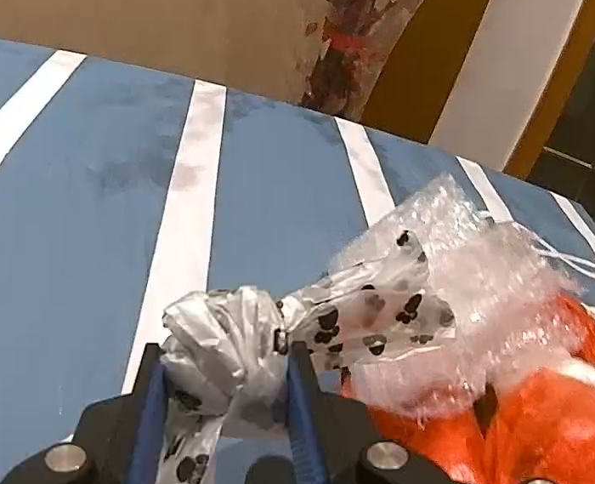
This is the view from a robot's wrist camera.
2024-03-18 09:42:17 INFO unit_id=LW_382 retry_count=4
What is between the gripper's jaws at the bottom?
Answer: It is a knotted, whitish plastic bag with black paw prints.
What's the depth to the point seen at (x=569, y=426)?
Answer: approx. 16.4 cm
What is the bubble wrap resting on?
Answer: The bubble wrap is resting on the orange items.
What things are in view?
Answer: Gripper, paw-print bag, bubble wrap, orange items, striped surface
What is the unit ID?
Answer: LW_382
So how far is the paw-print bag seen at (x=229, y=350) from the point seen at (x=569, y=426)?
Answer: approx. 13.4 cm
